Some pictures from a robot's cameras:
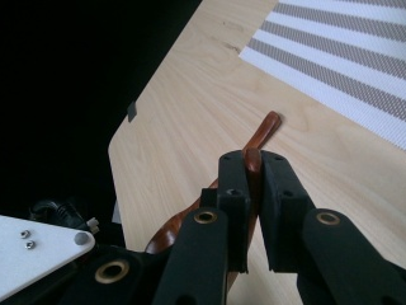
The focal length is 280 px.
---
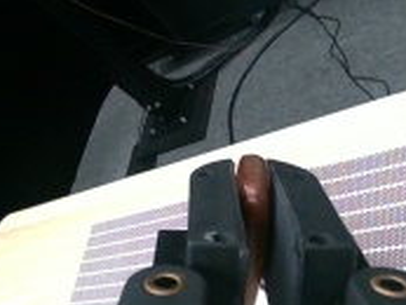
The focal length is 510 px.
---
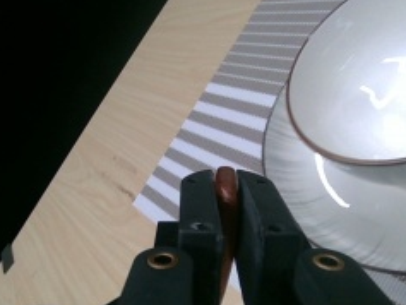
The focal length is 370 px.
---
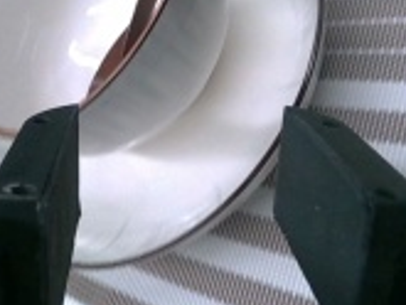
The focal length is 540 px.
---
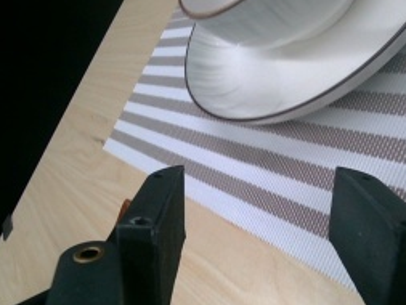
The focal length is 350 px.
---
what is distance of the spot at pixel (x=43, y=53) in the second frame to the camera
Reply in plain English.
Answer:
The spot at pixel (x=43, y=53) in the second frame sits about 1.475 metres away.
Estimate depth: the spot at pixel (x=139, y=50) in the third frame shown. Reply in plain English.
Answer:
Maybe 0.537 metres.
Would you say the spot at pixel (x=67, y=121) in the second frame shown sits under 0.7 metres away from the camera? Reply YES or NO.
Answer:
NO
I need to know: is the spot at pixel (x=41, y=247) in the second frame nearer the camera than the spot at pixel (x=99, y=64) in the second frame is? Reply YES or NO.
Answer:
YES
